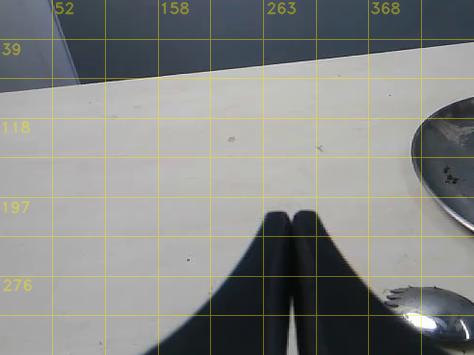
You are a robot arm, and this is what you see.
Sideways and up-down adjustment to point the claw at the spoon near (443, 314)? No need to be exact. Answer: 10 centimeters right / 15 centimeters down.
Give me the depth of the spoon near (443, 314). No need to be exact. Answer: 30 centimeters.
